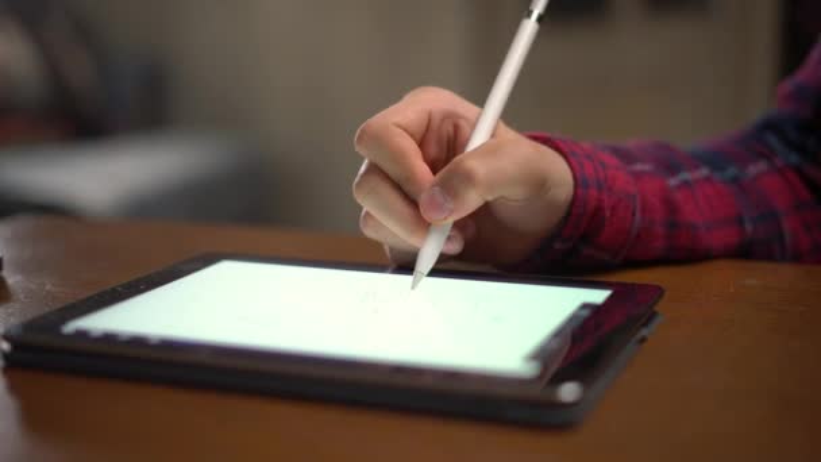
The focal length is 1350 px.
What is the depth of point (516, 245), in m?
0.689
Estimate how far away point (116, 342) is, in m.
0.515
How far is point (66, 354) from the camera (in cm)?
51.9
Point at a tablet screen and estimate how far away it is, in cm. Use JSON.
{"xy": [350, 316], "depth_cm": 54.3}
